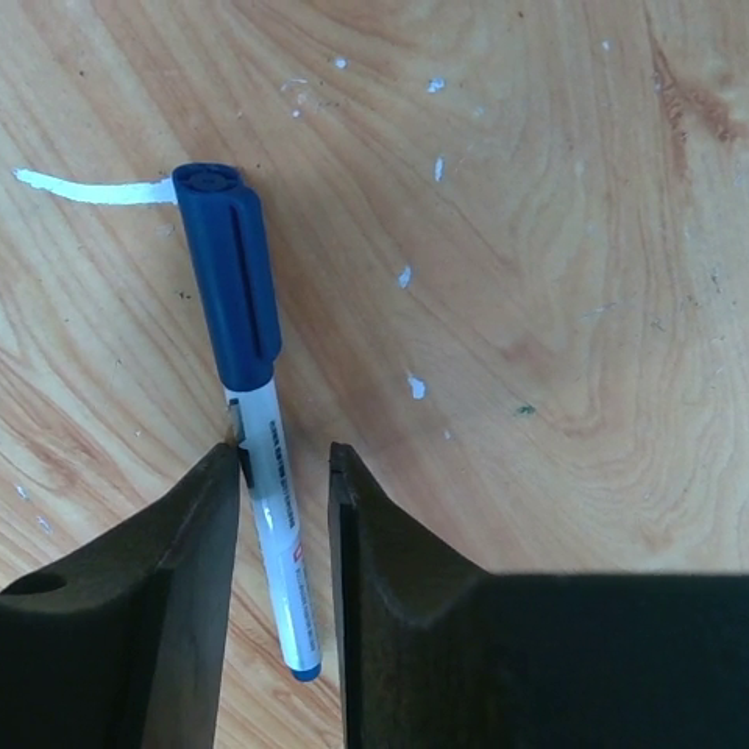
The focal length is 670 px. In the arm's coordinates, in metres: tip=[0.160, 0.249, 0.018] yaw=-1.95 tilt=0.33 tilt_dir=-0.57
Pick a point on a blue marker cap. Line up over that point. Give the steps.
Blue marker cap: at (217, 202)
Where the gripper would land: (283, 458)
Offset right in the picture ≈ -0.010 m
Offset up in the picture ≈ 0.061 m
Picture right, in the arm's axes = (cos(yaw), sin(yaw)) = (cos(-1.95), sin(-1.95)) = (-0.370, -0.929)
Picture up, in the arm's axes = (-sin(yaw), cos(yaw)) = (0.929, -0.370)
Move = offset right · picture right + offset up · picture up = -0.010 · (-0.370, -0.929) + 0.061 · (0.929, -0.370) = (0.060, -0.013) m
Target = tip + move = (0.160, 0.249) + (0.060, -0.013) = (0.220, 0.236) m
Length of the move = √(0.060² + (-0.013)²) = 0.061 m
Lined up before the move (within 0.02 m)? 0.061 ≥ 0.02, so no
